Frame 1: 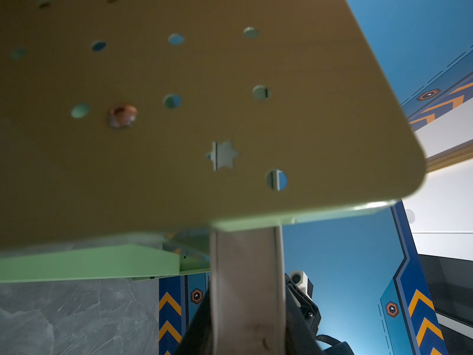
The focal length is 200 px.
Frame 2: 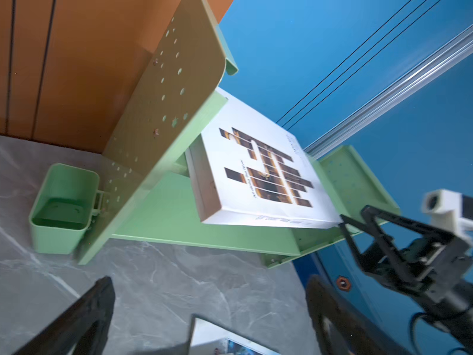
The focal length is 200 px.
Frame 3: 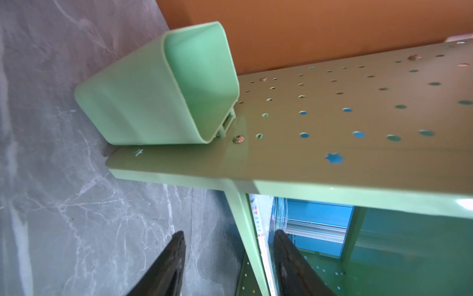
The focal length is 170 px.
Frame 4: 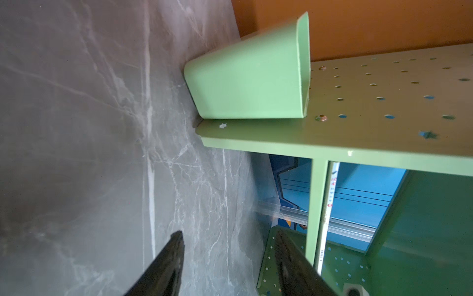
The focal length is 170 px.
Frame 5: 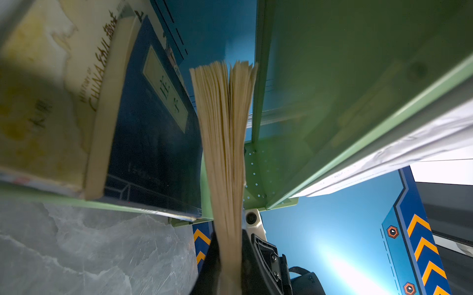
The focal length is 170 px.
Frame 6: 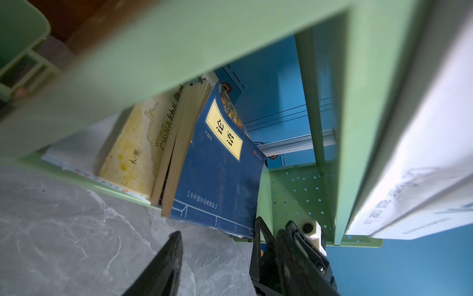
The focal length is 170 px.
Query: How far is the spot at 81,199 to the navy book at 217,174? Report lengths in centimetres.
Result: 17.1 cm
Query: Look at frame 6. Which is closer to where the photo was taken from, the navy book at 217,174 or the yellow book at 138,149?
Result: The yellow book
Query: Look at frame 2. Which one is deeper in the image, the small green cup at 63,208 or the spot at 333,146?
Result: The spot at 333,146
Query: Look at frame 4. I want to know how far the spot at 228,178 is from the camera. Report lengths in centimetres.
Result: 25.9 cm
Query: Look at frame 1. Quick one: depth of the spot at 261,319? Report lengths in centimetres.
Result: 6.8 cm
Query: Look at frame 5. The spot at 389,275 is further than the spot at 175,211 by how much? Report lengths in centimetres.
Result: 49.0 cm
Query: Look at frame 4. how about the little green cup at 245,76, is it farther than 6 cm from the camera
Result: Yes
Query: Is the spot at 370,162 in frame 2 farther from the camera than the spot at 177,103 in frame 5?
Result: Yes
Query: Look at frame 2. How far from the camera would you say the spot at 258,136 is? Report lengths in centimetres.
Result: 27.5 cm
